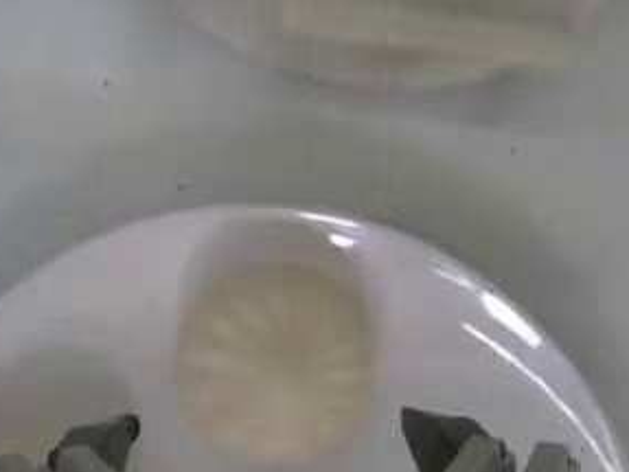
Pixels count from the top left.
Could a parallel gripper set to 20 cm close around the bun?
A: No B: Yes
B: Yes

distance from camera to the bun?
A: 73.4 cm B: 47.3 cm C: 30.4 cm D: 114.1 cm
C: 30.4 cm

